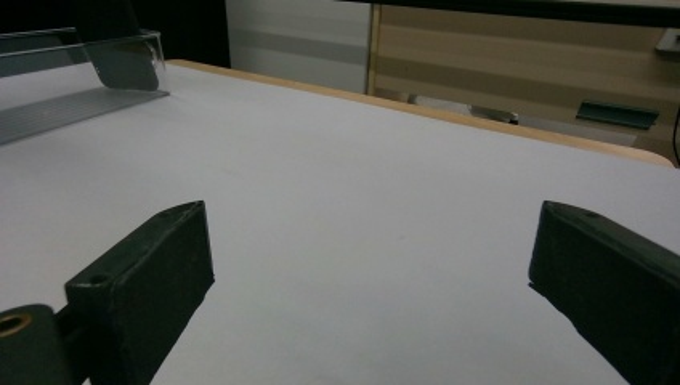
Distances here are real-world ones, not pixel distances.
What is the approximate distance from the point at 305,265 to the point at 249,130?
20.5cm

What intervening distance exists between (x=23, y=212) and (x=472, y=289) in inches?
11.66

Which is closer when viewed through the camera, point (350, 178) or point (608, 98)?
point (350, 178)

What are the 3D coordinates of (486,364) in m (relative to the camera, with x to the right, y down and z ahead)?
(0.067, 0.077, 0.156)

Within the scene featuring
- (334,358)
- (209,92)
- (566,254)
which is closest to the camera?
(566,254)

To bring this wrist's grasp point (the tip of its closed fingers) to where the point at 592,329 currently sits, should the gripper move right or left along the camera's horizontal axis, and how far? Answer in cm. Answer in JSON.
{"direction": "right", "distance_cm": 4.9}

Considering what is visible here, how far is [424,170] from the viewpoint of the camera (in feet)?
0.993

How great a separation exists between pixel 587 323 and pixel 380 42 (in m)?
1.496

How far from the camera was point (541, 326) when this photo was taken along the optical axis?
17.4 centimetres

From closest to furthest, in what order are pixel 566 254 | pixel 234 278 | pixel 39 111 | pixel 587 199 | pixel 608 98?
pixel 566 254, pixel 234 278, pixel 587 199, pixel 39 111, pixel 608 98

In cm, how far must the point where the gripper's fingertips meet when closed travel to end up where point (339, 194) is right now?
15.5

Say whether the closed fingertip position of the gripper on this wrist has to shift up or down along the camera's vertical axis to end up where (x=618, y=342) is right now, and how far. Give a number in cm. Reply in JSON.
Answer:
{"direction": "down", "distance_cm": 2.3}

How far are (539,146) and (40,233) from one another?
1.379 ft

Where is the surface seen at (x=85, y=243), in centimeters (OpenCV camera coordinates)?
(-15.6, 3.1, 21.3)

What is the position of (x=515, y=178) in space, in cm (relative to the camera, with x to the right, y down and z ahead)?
(15.1, -1.2, 29.5)

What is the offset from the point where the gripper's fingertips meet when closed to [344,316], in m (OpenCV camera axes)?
(-0.006, 0.054, 0.063)

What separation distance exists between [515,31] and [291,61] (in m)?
0.942

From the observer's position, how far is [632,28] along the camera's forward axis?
102.4 centimetres

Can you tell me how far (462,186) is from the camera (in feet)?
0.928

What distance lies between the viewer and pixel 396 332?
16.9 cm

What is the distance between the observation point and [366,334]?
0.167 m

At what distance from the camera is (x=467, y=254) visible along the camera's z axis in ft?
0.711

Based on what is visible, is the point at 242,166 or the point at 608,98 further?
the point at 608,98

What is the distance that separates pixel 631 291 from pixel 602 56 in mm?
1356

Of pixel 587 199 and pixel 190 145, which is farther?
pixel 190 145

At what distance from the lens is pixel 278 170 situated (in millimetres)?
295

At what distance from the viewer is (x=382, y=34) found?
1.402m
